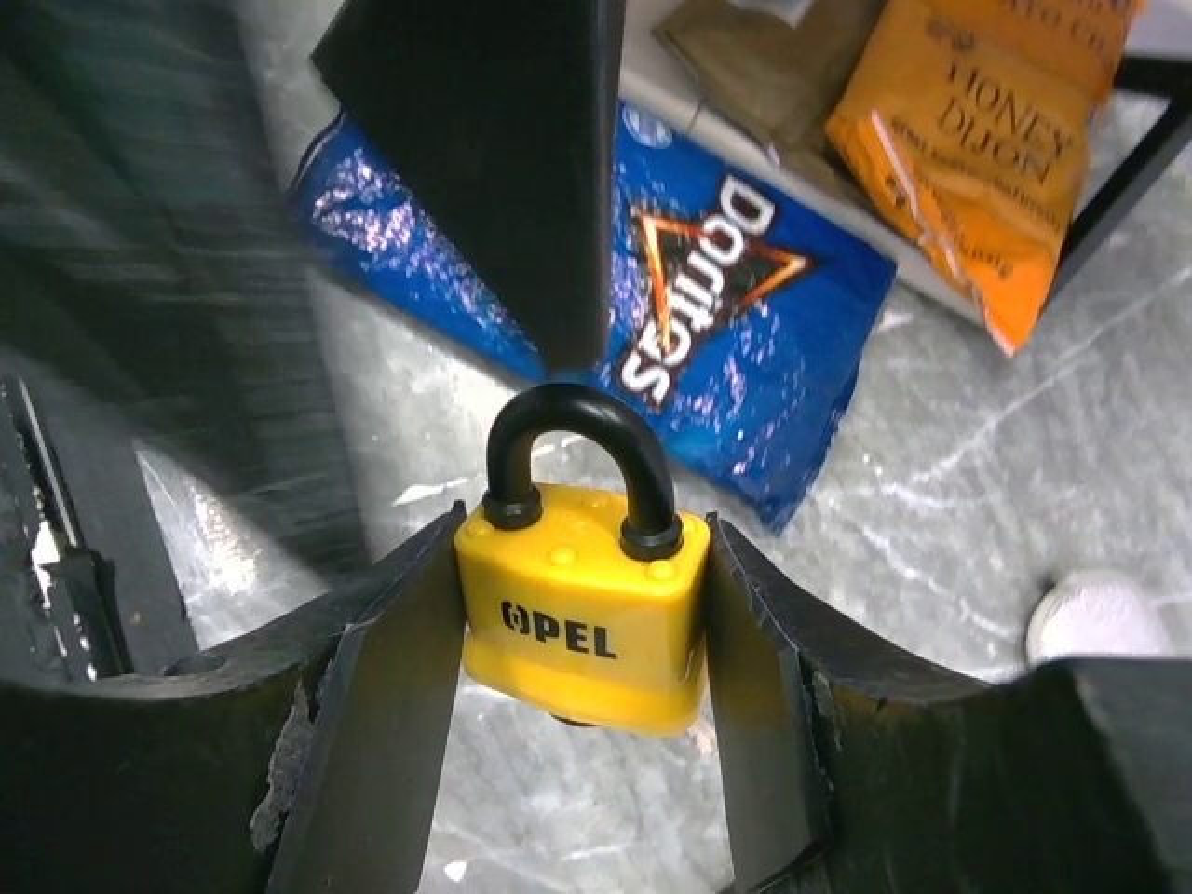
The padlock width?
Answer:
Approximately 4.3 cm.
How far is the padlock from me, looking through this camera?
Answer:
Approximately 11.9 cm.
